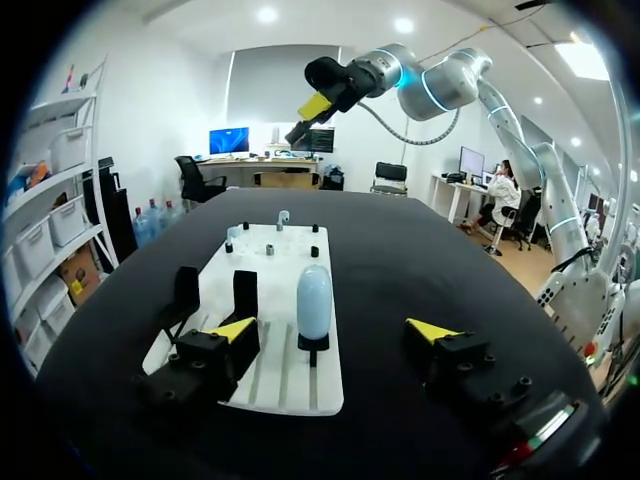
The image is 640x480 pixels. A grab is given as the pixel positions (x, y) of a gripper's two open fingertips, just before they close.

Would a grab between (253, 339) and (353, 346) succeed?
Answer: No

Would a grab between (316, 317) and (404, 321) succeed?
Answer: No

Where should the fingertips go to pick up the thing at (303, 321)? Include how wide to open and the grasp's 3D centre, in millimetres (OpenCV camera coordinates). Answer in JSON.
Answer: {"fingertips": [[281, 314], [346, 318]], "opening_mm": 45, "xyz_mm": [-11, 50, 137]}

